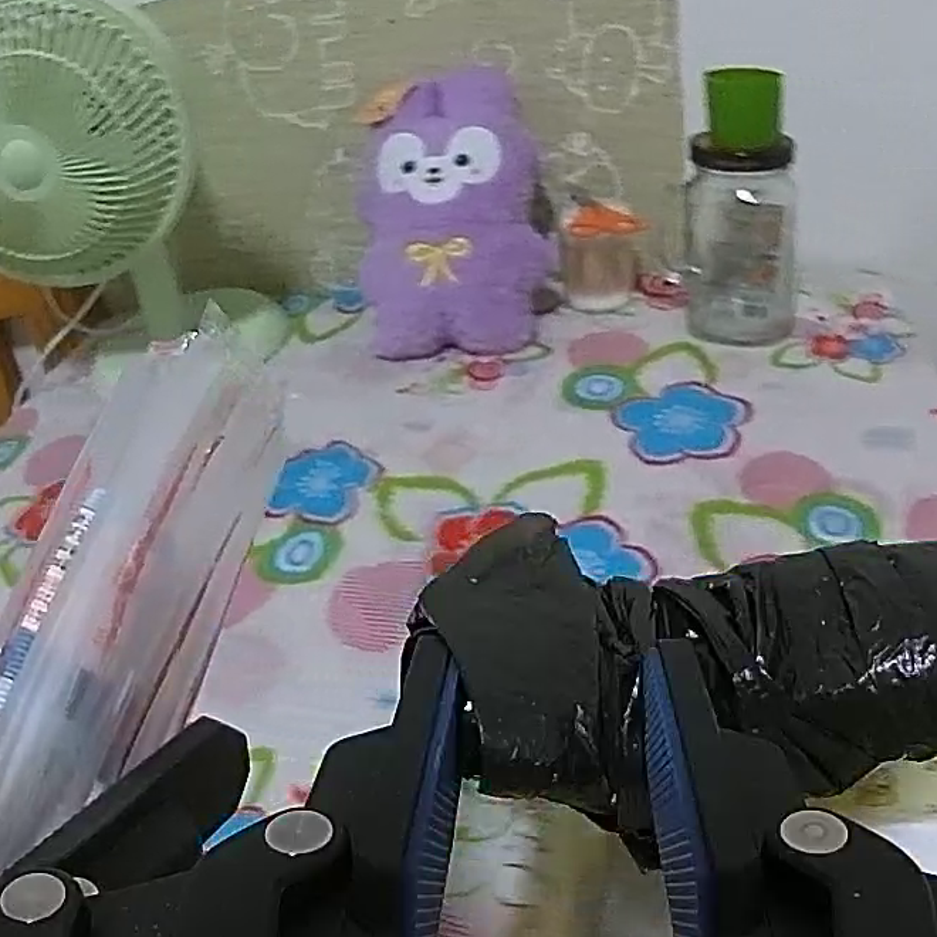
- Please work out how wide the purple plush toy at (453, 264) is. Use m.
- roughly 0.123 metres
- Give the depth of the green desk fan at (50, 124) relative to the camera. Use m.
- That's 0.451 metres.
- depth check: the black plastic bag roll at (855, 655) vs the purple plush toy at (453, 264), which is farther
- The purple plush toy, by depth.
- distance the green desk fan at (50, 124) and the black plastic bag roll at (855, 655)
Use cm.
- Best guess: 53.7 centimetres.
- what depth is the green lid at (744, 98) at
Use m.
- That's 0.515 metres.
